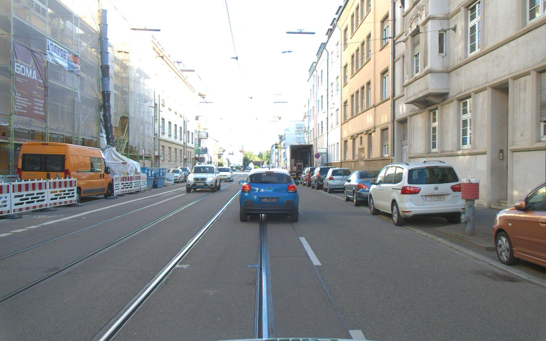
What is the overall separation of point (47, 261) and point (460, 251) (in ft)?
25.1

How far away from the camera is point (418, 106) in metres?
21.8

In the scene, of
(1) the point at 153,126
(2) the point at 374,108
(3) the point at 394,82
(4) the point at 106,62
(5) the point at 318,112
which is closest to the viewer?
(3) the point at 394,82

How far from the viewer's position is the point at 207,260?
771 cm

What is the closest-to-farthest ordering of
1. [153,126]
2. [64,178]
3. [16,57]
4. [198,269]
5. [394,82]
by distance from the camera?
1. [198,269]
2. [64,178]
3. [16,57]
4. [394,82]
5. [153,126]

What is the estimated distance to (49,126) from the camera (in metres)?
22.4

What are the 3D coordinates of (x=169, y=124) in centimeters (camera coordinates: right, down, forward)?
(-1415, -546, 6005)

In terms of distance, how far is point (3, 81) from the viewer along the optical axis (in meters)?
21.6

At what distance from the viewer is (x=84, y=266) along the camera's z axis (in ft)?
23.9

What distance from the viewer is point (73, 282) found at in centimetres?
620

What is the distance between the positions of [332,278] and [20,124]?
1807 centimetres

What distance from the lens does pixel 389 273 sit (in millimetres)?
6955

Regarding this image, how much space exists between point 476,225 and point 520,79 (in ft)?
16.4

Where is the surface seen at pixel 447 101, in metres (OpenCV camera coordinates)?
(7.11, -2.64, 19.23)

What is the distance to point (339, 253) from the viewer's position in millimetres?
8545

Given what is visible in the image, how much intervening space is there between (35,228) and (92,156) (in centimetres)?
946

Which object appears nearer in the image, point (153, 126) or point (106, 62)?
point (106, 62)

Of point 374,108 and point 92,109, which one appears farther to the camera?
point 374,108

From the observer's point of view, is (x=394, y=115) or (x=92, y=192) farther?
(x=394, y=115)

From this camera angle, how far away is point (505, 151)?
15.5 metres

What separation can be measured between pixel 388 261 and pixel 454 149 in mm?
11954

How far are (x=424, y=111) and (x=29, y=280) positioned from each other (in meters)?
19.3

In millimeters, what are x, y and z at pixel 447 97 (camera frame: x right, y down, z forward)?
(7159, -2847, 19376)
